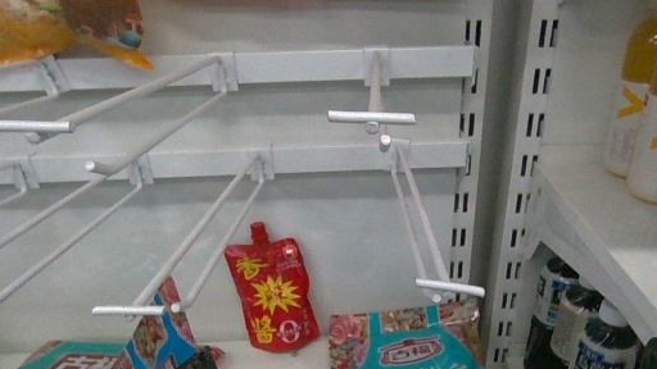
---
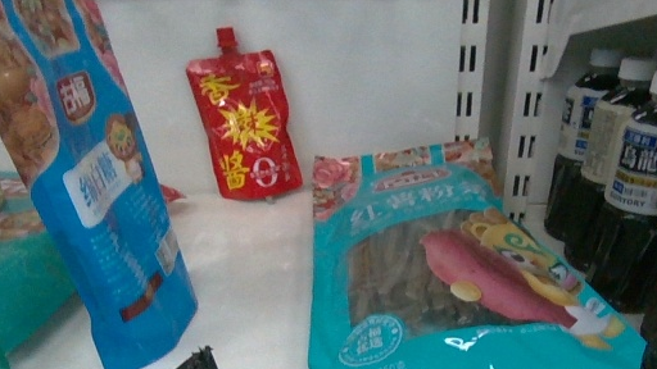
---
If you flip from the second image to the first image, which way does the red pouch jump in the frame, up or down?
Down

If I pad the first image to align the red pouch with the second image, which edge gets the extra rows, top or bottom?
Bottom

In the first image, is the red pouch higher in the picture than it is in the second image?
No

